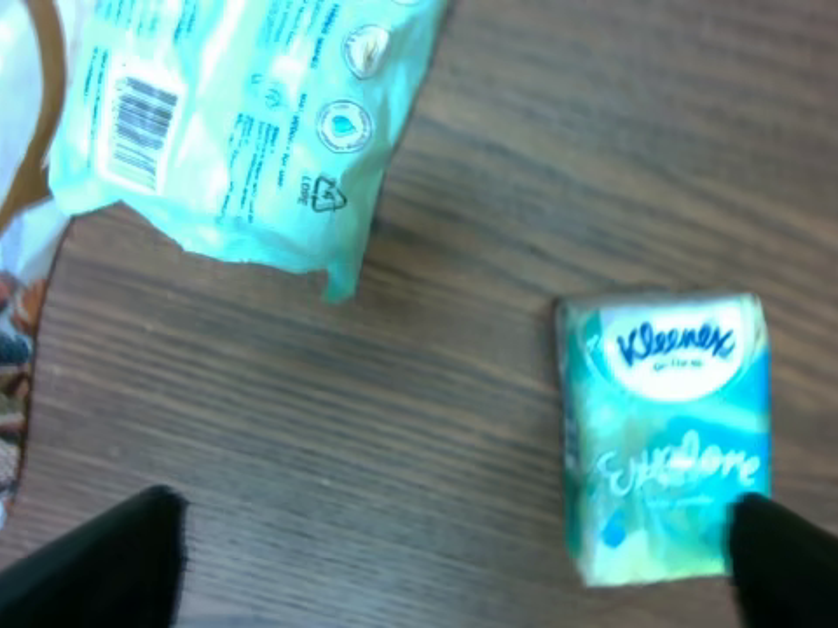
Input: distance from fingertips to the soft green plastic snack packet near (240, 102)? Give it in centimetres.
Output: 10.5 centimetres
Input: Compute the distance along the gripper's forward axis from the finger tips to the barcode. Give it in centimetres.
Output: 6.5 centimetres
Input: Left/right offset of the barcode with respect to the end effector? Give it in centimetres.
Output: 7.5 centimetres left
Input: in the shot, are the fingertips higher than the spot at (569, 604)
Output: yes
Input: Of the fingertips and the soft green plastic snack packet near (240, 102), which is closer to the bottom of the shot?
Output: the fingertips
